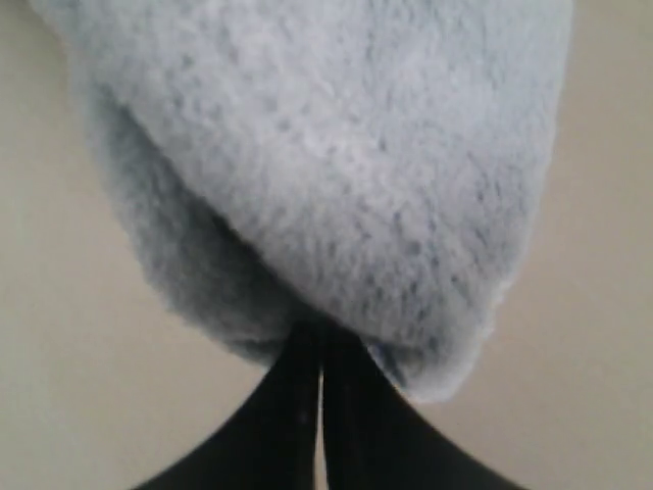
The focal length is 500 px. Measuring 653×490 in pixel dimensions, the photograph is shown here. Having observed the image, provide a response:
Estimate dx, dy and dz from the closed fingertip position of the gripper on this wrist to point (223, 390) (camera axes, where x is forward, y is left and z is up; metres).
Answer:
(0.028, 0.029, -0.017)

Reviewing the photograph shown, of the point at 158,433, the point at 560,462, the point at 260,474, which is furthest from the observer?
the point at 158,433

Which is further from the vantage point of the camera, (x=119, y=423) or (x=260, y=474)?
(x=119, y=423)

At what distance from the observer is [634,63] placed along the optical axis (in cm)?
14.0

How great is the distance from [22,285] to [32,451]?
0.174ft

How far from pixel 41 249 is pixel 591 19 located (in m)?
0.19

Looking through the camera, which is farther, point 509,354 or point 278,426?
point 509,354

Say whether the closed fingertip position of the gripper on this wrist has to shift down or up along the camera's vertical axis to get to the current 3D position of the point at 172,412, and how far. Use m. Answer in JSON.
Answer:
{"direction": "down", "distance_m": 0.024}

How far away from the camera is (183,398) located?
15.0cm

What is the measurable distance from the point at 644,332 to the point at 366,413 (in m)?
0.09

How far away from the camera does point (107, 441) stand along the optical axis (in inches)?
6.03

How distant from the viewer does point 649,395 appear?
123mm

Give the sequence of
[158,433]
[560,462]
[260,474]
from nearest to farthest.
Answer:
1. [260,474]
2. [560,462]
3. [158,433]

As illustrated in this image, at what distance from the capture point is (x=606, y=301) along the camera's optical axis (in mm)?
129

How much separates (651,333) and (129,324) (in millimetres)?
146

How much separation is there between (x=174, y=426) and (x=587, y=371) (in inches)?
4.49

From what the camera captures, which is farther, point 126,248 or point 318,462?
point 126,248

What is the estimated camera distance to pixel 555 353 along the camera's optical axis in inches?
5.09

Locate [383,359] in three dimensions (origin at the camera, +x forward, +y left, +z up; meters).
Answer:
(0.128, -0.015, -0.035)

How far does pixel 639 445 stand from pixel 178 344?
0.12 m

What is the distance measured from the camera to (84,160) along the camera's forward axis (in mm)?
176

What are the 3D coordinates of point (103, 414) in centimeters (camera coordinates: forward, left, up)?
(15.5, 6.8, -5.9)

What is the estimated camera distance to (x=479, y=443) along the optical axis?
12.9 cm

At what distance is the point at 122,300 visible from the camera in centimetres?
16.2

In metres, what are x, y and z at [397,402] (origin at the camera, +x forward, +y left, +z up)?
(0.083, -0.012, -0.029)

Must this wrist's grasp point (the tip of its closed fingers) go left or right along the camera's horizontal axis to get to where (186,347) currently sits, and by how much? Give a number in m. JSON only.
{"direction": "left", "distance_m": 0.042}

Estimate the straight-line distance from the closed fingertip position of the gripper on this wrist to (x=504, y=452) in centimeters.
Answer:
5.3
